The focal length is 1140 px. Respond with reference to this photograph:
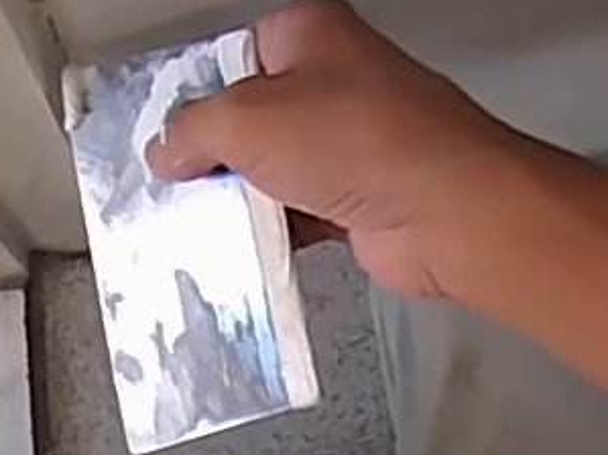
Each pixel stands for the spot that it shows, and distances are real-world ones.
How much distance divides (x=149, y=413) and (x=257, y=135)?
0.437 feet

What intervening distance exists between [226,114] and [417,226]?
66 millimetres

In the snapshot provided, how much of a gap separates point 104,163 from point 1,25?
0.077 m

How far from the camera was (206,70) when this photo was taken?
382 mm

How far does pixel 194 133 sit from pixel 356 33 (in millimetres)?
58

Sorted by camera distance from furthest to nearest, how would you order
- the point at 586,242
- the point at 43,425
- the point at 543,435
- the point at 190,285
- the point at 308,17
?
the point at 43,425, the point at 543,435, the point at 190,285, the point at 308,17, the point at 586,242

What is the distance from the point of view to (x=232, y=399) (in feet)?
1.267

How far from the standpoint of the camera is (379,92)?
0.320 m

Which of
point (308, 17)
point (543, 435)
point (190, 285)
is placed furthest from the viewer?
point (543, 435)

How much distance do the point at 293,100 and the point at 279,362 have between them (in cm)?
9.3

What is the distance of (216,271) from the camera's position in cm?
38.6

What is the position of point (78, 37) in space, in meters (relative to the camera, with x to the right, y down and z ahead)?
(-0.083, -0.070, 0.415)

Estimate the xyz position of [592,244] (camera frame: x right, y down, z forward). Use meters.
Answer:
(0.075, 0.004, 0.305)

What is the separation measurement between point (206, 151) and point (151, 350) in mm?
92

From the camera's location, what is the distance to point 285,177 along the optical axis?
1.074ft

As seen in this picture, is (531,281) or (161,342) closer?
(531,281)

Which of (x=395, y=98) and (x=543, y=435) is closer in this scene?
(x=395, y=98)

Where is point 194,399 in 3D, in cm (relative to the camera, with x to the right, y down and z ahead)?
(-3.8, 6.0, 39.7)

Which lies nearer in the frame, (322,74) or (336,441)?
(322,74)

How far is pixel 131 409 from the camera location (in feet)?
1.377

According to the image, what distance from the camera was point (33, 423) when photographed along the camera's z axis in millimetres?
678

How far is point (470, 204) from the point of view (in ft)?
1.021

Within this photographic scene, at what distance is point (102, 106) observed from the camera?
1.357 ft
